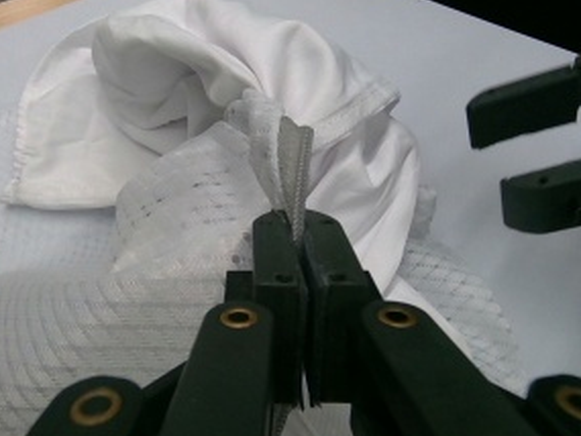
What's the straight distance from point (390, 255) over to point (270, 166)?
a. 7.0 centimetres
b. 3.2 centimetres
a
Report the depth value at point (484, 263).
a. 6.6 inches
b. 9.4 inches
b
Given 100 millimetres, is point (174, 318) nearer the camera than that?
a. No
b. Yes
a
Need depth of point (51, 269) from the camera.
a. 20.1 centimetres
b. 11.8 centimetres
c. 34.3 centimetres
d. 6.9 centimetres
a
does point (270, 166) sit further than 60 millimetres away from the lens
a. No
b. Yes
b
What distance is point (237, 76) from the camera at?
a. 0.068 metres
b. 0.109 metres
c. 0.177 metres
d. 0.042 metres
c
